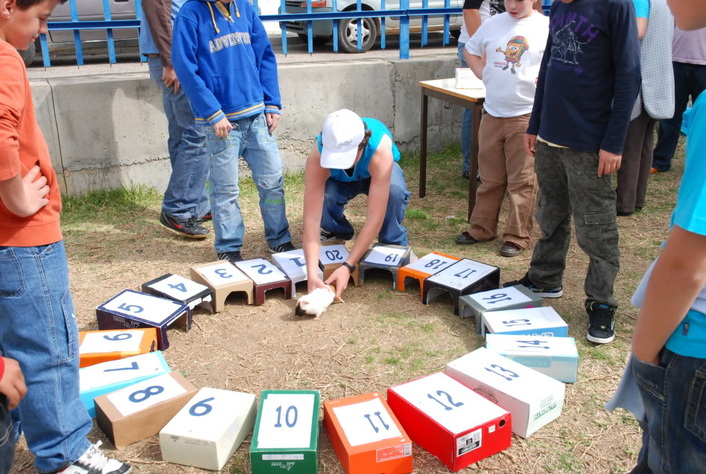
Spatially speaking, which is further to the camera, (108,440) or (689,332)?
(108,440)

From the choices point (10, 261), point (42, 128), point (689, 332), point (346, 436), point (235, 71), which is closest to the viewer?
point (689, 332)

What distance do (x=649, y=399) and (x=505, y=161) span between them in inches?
122

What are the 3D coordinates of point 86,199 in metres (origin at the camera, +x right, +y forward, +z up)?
(-2.13, 5.20, 0.30)

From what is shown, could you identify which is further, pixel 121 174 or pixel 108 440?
pixel 121 174

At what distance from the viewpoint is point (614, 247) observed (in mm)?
3212

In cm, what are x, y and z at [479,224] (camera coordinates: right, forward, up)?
(88, 454, 8)

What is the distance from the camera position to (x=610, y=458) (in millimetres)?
2437

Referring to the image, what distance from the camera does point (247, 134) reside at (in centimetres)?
413

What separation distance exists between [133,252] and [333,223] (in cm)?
140

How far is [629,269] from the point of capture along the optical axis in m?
4.08

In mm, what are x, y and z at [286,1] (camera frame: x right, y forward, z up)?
(-952, 9338, 3374)

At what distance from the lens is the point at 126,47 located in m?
9.02

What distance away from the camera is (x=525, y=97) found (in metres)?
4.16

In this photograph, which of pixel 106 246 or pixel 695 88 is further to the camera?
pixel 695 88

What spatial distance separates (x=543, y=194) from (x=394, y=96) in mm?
2952

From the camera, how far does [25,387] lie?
64.5 inches

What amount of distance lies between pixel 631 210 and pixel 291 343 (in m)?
3.07

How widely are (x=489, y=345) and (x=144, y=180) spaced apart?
354 cm

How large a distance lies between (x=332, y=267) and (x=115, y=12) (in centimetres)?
591

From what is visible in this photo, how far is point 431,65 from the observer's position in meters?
6.19

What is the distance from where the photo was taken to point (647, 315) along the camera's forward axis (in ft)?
4.55

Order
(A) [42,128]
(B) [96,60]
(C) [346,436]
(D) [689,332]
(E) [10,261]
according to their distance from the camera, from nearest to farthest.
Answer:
(D) [689,332], (E) [10,261], (C) [346,436], (A) [42,128], (B) [96,60]
